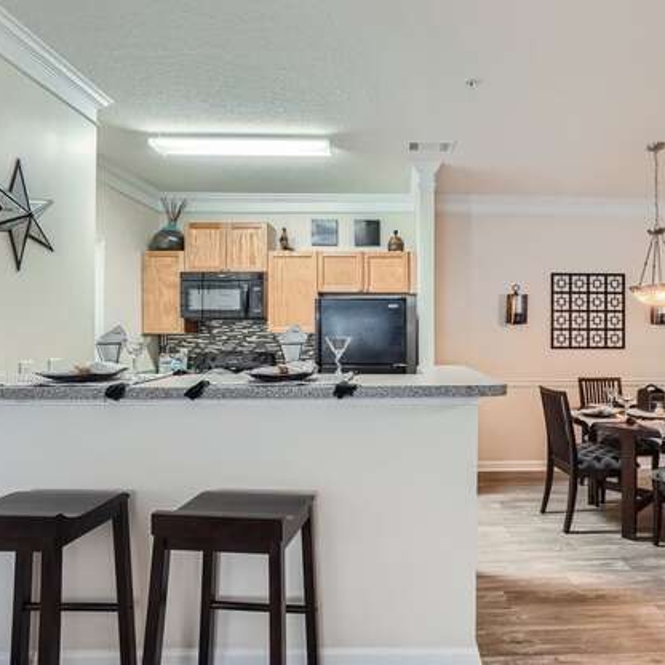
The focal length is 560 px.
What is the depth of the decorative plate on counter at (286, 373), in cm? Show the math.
Opposite edges: (247, 374), (316, 370)
Physical size: about 25.7 cm
Size in pixels = sqrt((316 - 247)^2 + (374 - 370)^2) = 69 px
Distance from the camera = focal length * physical size / size in pixels = 560 * 25.7 / 69 = 208.6 cm
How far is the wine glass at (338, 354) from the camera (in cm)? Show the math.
Opposite edges: (338, 336), (338, 375)
Physical size: about 15.6 cm
Size in pixels = 375 - 336 = 39 px
Distance from the camera = focal length * physical size / size in pixels = 560 * 15.6 / 39 = 224.0 cm
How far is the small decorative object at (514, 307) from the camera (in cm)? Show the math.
Opposite edges: (516, 283), (515, 326)
Physical size: about 39.8 cm
Size in pixels = sqrt((516 - 515)^2 + (326 - 283)^2) = 43 px
Distance from the camera = focal length * physical size / size in pixels = 560 * 39.8 / 43 = 518.3 cm
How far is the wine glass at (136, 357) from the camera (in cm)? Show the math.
Opposite edges: (131, 337), (141, 373)
Physical size: about 15.8 cm
Size in pixels = sqrt((141 - 131)^2 + (373 - 337)^2) = 37 px
Distance from the camera = focal length * physical size / size in pixels = 560 * 15.8 / 37 = 239.1 cm
